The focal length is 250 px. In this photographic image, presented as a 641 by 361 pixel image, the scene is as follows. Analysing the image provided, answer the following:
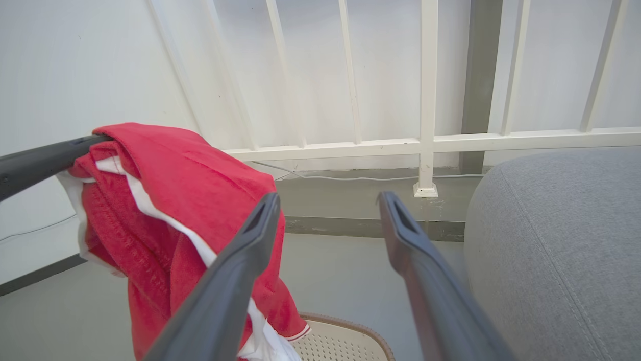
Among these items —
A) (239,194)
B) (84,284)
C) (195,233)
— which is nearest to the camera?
(195,233)

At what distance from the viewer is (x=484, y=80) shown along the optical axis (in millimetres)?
778

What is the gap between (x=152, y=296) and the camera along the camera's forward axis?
0.187 meters

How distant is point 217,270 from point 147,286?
0.162 metres

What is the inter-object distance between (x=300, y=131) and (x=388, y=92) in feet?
1.220

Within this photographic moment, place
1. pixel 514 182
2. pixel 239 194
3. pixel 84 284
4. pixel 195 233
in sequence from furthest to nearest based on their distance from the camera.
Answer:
pixel 84 284, pixel 514 182, pixel 239 194, pixel 195 233

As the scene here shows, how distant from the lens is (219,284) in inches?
2.65

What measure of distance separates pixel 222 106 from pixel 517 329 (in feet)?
3.433

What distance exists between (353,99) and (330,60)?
291 millimetres

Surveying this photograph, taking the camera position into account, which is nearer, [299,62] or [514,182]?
[514,182]

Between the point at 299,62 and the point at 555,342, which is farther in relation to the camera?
the point at 299,62

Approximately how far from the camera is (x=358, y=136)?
789 mm

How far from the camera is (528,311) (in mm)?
260

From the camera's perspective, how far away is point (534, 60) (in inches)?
29.38

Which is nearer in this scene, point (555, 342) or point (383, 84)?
point (555, 342)

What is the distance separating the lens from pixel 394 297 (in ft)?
1.967

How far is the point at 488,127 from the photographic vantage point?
83.9 cm

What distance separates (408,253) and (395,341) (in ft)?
1.811

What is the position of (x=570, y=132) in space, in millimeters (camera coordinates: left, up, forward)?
(-659, 126, 629)

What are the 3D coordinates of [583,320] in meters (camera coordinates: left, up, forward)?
(-0.232, -0.124, 0.205)

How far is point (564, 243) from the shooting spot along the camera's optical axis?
266 millimetres

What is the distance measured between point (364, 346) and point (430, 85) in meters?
0.624

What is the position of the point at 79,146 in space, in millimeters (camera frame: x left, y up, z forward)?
(170, 24, 169)
